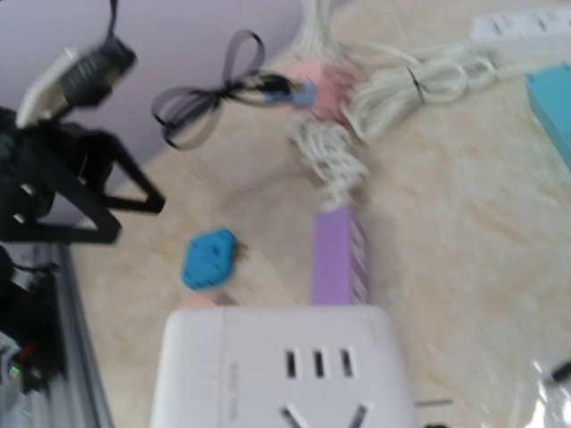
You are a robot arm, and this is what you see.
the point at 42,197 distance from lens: 0.28 m
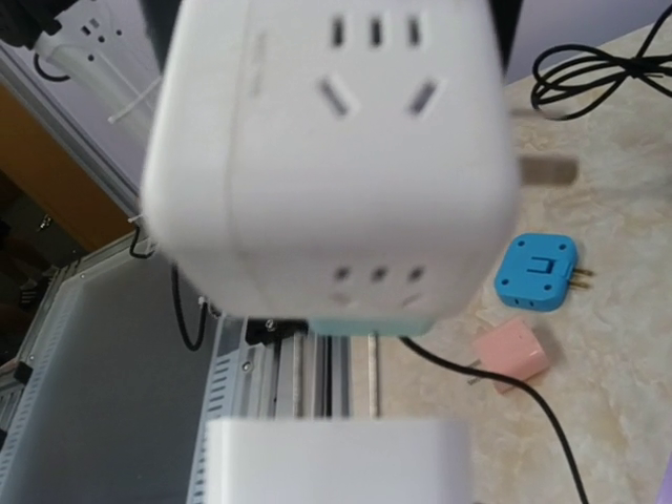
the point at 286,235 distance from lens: 0.08 m
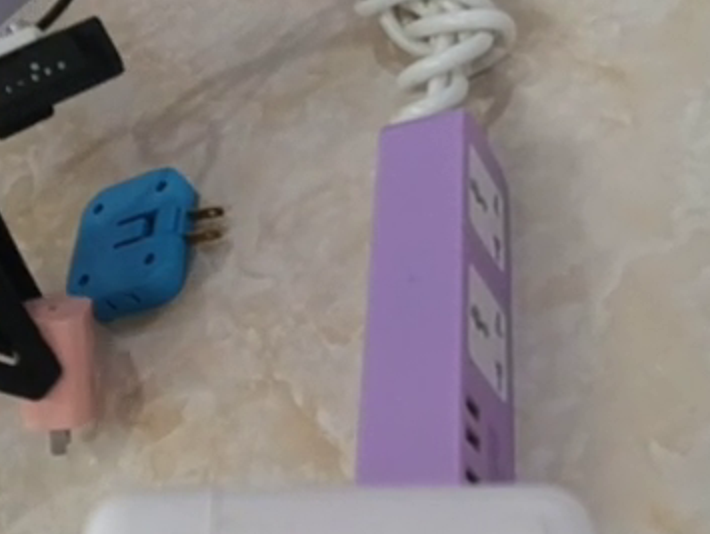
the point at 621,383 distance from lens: 0.31 m
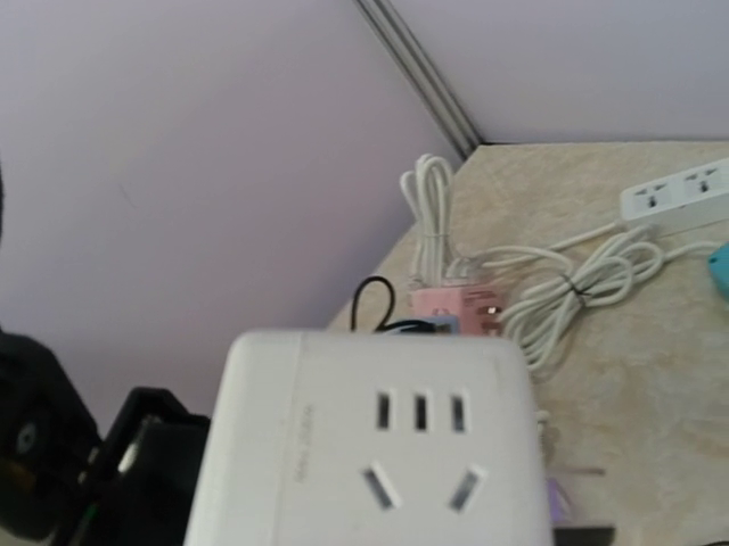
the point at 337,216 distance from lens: 0.79 m
